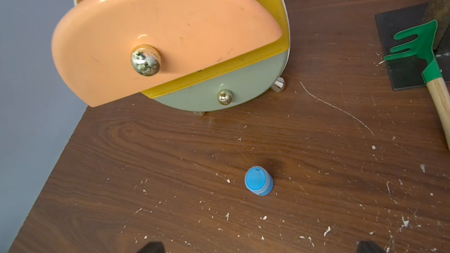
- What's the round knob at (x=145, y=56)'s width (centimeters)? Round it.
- 2 cm
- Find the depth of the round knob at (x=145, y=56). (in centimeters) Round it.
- 17 cm
